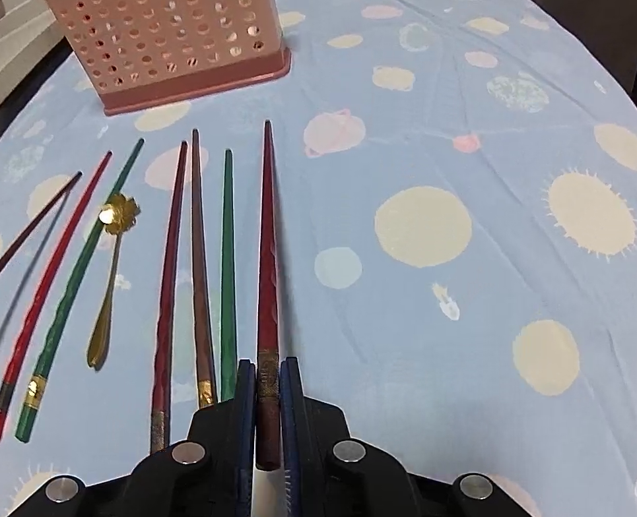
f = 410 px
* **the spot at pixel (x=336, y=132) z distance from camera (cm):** 26
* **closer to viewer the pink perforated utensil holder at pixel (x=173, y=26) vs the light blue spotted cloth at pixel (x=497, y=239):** light blue spotted cloth
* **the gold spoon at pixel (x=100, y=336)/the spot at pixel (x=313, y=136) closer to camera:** gold spoon at pixel (x=100, y=336)
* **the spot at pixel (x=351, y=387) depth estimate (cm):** 17
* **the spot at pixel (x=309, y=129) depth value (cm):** 27
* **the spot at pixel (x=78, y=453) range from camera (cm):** 16
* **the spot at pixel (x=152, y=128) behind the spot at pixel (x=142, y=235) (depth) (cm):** 7
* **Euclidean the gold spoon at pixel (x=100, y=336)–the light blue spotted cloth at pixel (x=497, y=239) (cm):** 22
